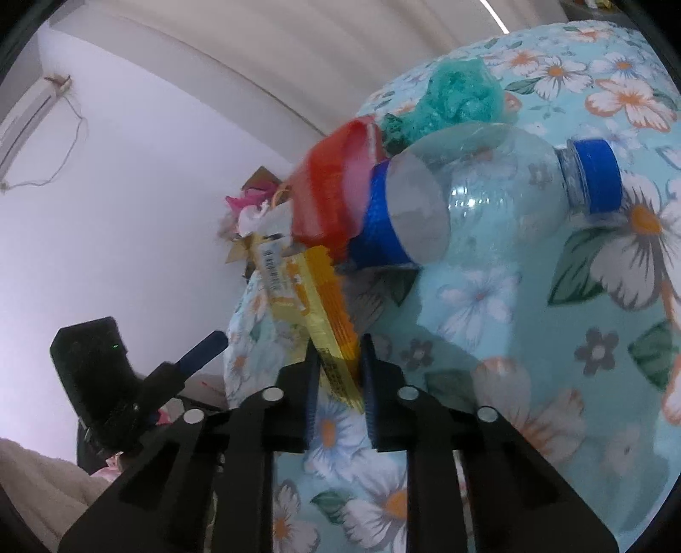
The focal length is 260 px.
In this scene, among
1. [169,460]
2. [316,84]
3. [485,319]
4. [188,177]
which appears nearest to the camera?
[169,460]

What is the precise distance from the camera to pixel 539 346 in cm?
7.0

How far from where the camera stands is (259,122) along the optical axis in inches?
43.32

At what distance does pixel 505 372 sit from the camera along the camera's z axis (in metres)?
0.077

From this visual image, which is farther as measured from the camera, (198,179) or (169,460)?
(198,179)

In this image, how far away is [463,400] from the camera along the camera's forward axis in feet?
0.280

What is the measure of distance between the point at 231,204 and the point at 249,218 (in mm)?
178

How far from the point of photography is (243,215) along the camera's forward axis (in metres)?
1.242

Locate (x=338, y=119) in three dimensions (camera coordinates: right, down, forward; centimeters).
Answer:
(-1.0, -83.2, 116.6)

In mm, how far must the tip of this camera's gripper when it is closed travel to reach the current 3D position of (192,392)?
1743

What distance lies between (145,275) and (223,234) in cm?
54.0

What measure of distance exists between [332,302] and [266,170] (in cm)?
134.8

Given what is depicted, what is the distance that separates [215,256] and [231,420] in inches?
60.92

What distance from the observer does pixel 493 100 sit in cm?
9.9

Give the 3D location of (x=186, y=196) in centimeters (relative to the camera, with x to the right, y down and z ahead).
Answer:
(-89.7, -49.4, 128.0)

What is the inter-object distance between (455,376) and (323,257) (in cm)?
7.1

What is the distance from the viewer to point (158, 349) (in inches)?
49.96

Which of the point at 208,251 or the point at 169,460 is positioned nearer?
the point at 169,460

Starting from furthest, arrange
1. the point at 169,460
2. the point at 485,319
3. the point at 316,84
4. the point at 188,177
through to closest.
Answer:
the point at 188,177 → the point at 316,84 → the point at 485,319 → the point at 169,460

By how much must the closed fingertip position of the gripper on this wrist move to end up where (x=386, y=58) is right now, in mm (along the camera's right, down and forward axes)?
(188, -960, 651)

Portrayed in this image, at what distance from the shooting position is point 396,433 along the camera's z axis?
6.5cm

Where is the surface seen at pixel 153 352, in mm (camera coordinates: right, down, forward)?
(-1129, 433, 1253)

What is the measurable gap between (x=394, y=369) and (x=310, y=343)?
0.131ft

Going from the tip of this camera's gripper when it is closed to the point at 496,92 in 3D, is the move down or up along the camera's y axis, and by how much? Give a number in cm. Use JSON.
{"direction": "up", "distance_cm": 14.0}

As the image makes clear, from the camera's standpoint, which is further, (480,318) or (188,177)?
(188,177)

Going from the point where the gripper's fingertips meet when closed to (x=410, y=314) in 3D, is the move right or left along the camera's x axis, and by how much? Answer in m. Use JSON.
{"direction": "right", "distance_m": 0.033}

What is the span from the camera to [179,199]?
4.130 ft
